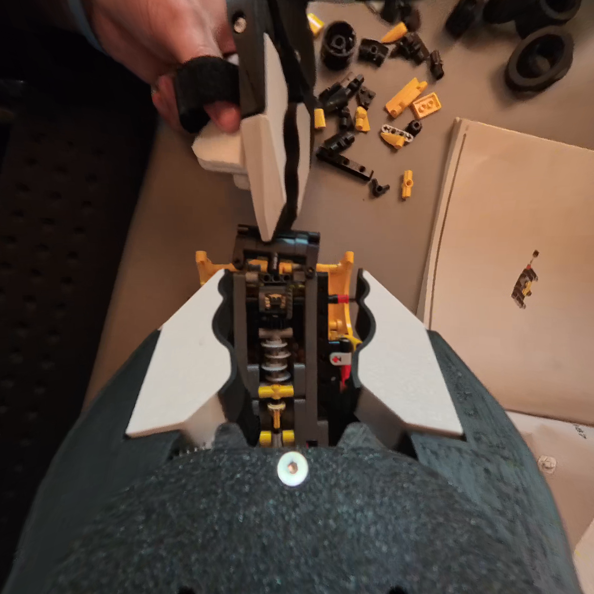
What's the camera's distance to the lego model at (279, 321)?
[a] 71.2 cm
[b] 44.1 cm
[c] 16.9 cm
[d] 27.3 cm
c
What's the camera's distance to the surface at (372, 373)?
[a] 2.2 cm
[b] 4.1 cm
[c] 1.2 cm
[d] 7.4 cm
d
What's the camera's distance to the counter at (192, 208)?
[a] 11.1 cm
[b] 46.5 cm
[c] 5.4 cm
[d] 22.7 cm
d
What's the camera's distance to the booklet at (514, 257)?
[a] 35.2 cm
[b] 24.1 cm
b
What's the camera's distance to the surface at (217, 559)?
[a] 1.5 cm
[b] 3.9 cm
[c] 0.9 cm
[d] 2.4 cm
b
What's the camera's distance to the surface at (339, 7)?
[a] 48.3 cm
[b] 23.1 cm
b
